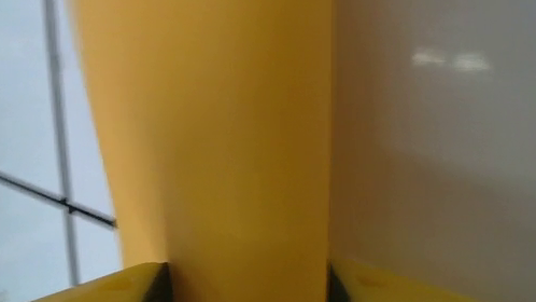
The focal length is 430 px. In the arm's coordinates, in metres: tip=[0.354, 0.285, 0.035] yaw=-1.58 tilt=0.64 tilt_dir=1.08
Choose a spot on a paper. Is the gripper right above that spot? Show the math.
Paper: at (214, 78)
Spot straight below the gripper: (244, 282)
Offset right in the picture: about -0.010 m
Offset up in the picture: about 0.044 m
Picture right, in the arm's axes = (cos(yaw), sin(yaw)) = (cos(-1.58), sin(-1.58)) = (-0.009, -1.000)
Picture up, in the arm's axes = (-sin(yaw), cos(yaw)) = (1.000, -0.009)
Move = offset right * picture right + offset up * picture up = -0.010 * (-0.009, -1.000) + 0.044 * (1.000, -0.009) = (0.044, 0.010) m
Goal = tip + move = (0.354, 0.285) + (0.044, 0.010) = (0.398, 0.295) m
Length of the move = sqrt(0.044^2 + 0.010^2) = 0.045 m
Lined up (within 0.02 m)? 0.045 >= 0.02, so no
